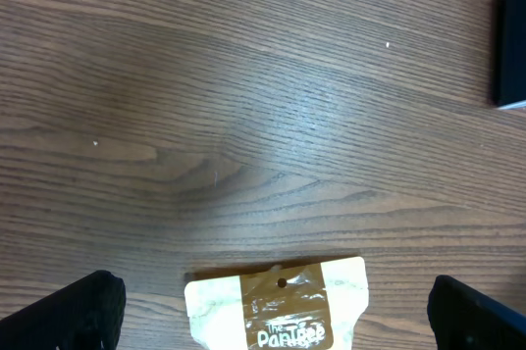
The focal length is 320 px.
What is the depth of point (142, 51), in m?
0.230
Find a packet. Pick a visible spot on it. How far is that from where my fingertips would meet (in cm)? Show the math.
Where the fingertips would meet: pixel (269, 290), depth ≈ 9.5 cm
Packet: pixel (289, 309), depth ≈ 26.6 cm
Ahead = object depth − fingertip depth = 26.6 − 9.5 = 17.1 cm
Right of the fingertips ≈ 1.5 cm
Down from the fingertips ≈ 7.6 cm
Total distance = √(ahead² + right² + down²) = √(17.1² + 1.5² + 7.6²) = 18.8 cm
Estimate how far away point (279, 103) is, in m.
0.253
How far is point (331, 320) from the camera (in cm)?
28.2
